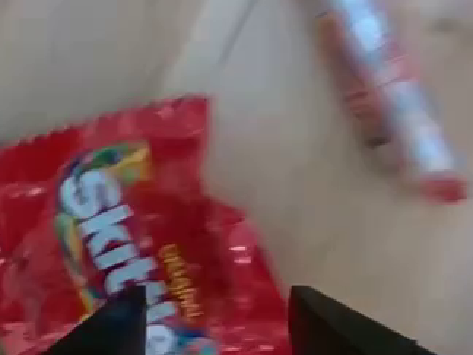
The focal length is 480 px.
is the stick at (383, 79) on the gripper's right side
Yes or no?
yes
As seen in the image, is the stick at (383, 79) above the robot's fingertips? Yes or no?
yes
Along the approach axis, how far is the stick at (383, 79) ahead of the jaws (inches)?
1.1 inches
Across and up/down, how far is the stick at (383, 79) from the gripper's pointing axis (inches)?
right: 1.5 inches; up: 1.9 inches
